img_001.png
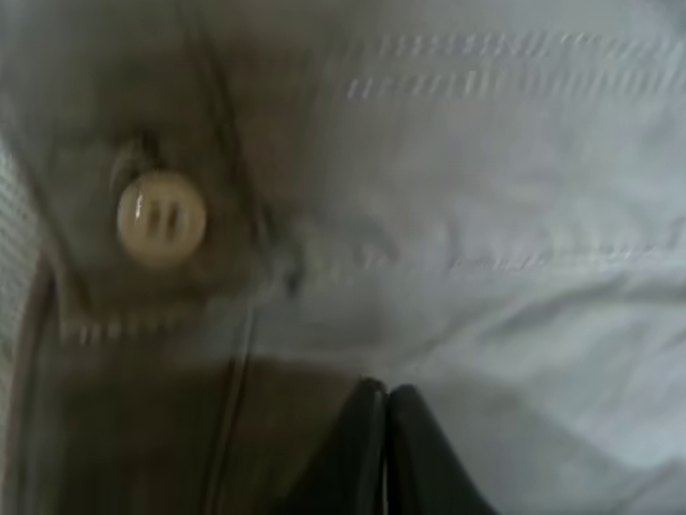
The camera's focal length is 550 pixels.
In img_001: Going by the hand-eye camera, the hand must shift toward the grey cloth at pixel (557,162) up.
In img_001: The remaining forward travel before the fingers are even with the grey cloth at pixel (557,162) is 0.04 m.
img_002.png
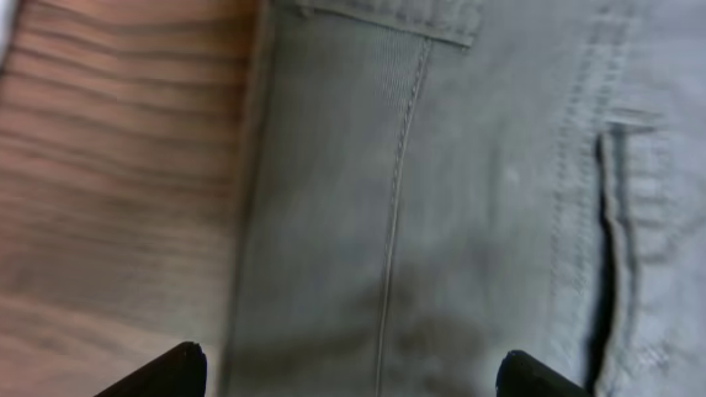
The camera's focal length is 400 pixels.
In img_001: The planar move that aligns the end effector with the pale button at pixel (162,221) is 0.04 m to the left and 0.02 m up.
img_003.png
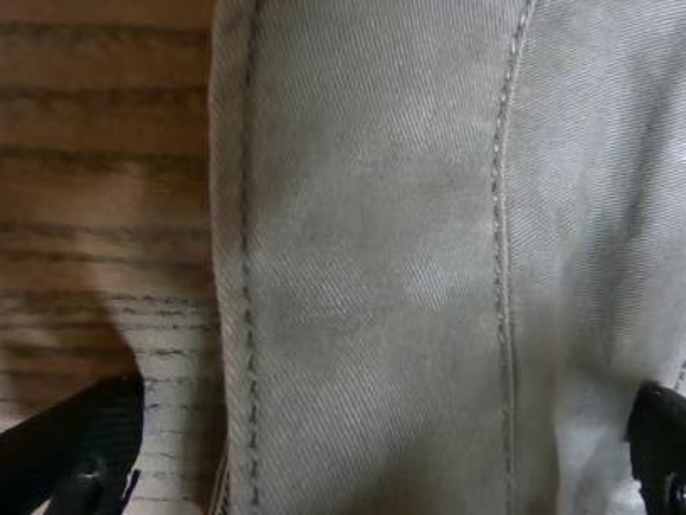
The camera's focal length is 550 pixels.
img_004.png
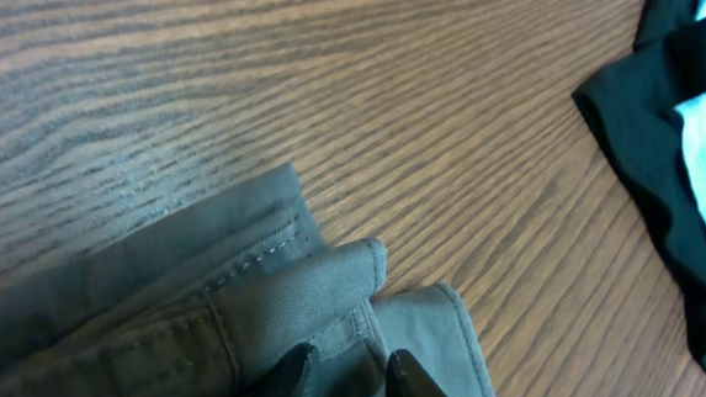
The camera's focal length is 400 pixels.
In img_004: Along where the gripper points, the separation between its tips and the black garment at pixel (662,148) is 0.13 m.
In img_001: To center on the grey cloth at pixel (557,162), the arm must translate right.
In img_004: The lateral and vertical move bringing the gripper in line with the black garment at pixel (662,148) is 0.16 m to the right and 0.02 m up.
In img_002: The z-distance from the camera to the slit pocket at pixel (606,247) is 0.15 m.
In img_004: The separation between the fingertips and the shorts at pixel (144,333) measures 0.05 m.
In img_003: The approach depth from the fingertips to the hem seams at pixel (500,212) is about 0.01 m.
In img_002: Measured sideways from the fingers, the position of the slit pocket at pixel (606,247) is 0.09 m to the right.
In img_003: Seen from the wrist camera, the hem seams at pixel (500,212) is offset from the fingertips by 0.02 m to the right.
